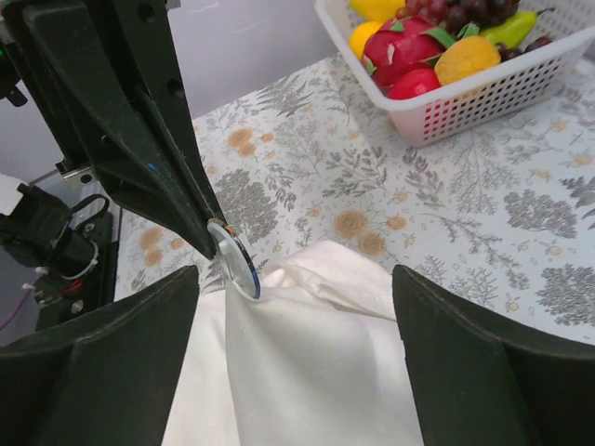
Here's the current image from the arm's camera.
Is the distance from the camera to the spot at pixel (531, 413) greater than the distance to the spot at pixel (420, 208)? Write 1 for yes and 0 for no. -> 0
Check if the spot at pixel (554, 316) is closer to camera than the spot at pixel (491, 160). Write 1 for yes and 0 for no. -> 1
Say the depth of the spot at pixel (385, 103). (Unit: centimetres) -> 38.7
